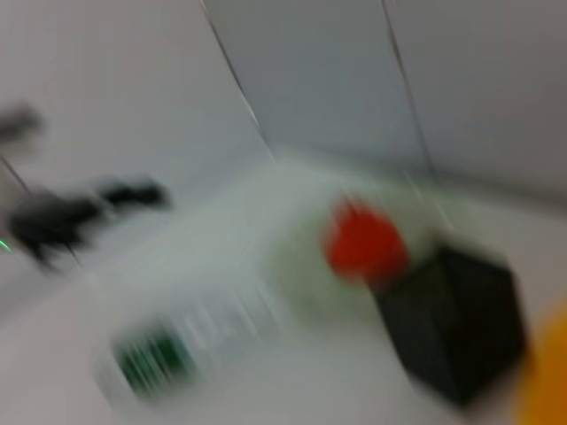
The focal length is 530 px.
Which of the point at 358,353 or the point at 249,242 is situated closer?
the point at 358,353

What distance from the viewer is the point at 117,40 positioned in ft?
2.86

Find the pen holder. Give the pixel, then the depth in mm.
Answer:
(456, 329), 376 mm

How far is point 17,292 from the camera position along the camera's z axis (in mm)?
819

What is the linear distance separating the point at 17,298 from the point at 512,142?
0.71 metres

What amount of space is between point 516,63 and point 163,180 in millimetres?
642

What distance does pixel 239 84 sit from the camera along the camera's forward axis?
3.244 ft

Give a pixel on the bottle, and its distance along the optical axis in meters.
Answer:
(157, 358), 0.551 meters

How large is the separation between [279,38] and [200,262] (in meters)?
0.36

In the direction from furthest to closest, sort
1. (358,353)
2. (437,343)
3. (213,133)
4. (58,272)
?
(213,133)
(58,272)
(358,353)
(437,343)

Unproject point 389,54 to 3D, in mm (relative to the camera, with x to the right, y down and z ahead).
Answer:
(121, -193, 655)

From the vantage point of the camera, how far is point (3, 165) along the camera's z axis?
839 mm

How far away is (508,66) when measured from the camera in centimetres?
54.0

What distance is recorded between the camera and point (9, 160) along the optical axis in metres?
0.84

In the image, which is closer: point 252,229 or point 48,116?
point 252,229

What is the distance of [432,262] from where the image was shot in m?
0.42

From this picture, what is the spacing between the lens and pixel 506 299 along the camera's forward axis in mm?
397

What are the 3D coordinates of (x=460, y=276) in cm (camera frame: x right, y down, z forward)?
(12.7, 4.7, 40.1)

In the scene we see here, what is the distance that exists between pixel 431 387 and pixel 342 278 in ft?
0.56
